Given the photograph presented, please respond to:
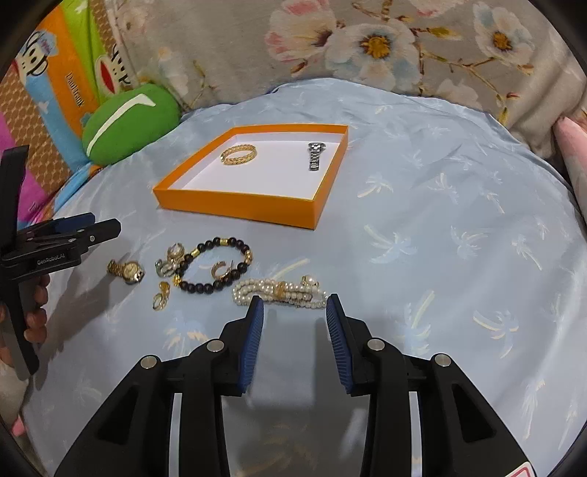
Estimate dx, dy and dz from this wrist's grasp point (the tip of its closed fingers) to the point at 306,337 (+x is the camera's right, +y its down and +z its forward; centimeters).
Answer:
(0.6, 2.1, 0.7)

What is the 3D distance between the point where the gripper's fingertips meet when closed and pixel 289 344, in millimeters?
26

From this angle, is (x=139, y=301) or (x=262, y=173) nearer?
(x=139, y=301)

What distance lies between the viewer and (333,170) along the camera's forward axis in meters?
0.237

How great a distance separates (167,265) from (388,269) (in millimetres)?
191

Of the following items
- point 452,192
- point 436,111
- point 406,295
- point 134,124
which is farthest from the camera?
point 134,124

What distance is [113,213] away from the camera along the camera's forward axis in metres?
0.280

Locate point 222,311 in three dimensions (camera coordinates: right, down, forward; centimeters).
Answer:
(-5.3, 4.7, 15.5)

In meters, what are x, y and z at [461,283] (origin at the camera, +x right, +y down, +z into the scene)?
(0.131, 0.029, 0.143)

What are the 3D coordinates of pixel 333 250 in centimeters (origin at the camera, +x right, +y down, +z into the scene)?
(3.1, 0.3, 18.3)

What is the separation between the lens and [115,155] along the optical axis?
19.10 inches

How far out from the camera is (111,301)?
0.545ft

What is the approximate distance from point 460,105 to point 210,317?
63.8 cm

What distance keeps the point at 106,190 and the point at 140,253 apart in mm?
315

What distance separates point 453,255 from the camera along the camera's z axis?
0.162 meters

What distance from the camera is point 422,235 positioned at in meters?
0.182

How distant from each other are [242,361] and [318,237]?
13.6 cm

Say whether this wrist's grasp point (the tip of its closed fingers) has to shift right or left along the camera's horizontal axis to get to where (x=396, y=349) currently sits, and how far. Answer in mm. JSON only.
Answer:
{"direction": "right", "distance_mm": 37}

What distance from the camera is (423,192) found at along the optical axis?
0.222 m

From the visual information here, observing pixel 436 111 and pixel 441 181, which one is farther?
pixel 436 111

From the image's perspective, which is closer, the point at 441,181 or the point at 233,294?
the point at 233,294

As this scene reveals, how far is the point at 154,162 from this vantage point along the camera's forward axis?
393 millimetres

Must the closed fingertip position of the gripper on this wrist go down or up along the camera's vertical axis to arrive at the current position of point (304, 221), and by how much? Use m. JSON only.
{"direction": "up", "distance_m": 0.059}

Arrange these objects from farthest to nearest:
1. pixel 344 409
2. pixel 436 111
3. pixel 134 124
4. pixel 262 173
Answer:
pixel 134 124, pixel 436 111, pixel 262 173, pixel 344 409

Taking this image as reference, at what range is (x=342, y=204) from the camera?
0.223m

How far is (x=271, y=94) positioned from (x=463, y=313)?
602 millimetres

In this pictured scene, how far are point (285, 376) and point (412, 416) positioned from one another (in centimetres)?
8.2
